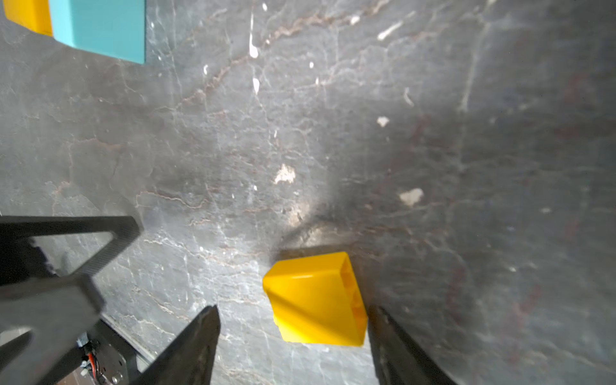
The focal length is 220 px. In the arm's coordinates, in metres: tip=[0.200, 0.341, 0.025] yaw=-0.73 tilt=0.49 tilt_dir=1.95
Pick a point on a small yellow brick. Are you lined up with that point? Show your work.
Small yellow brick: pixel (315, 300)
Spot straight below the gripper: (297, 315)
Error right in the picture: about 0.008 m
Error up in the picture: about 0.009 m
Picture right, in the arm's axes = (cos(yaw), sin(yaw)) = (cos(-0.73), sin(-0.73)) = (0.745, -0.667)
Picture up, in the arm's axes = (-sin(yaw), cos(yaw)) = (0.667, 0.745)
Move = error right * picture right + error up * picture up = 0.008 * (0.745, -0.667) + 0.009 * (0.667, 0.745) = (0.012, 0.001) m
Goal = tip + move = (0.200, 0.341) + (0.012, 0.001) = (0.212, 0.342) m
Distance to move = sqrt(0.012^2 + 0.001^2) = 0.012 m
Lined up (within 0.02 m)? 0.012 < 0.02, so yes
